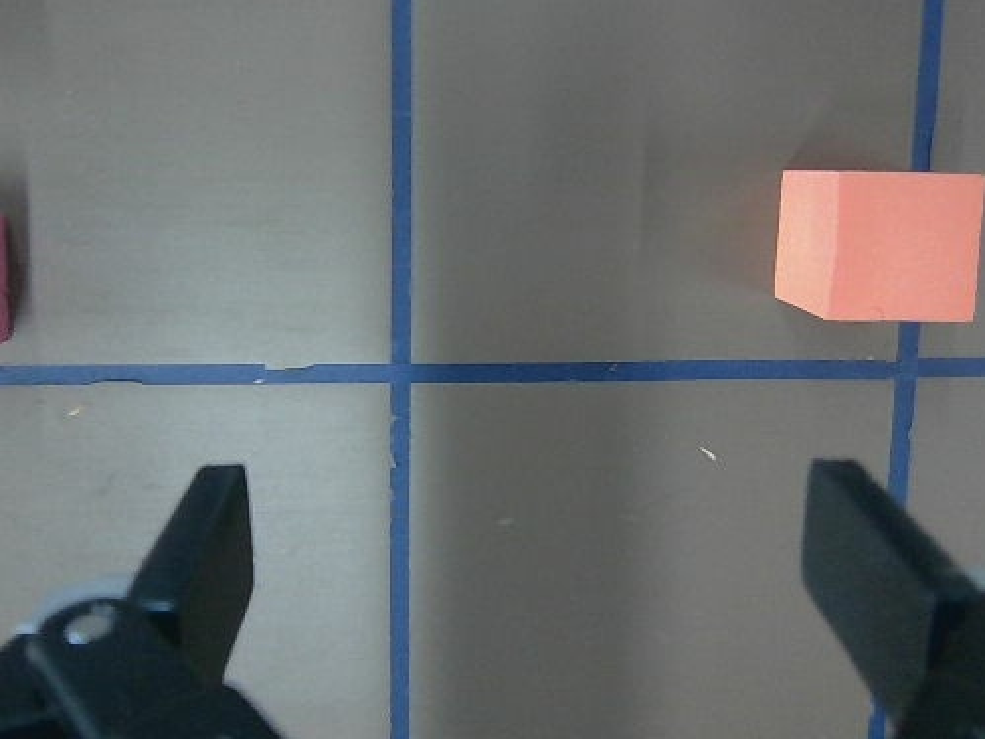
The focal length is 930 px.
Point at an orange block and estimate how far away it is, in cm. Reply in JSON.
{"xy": [875, 246], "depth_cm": 37.3}
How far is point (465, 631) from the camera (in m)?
0.45
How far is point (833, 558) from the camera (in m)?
0.13
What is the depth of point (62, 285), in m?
0.43
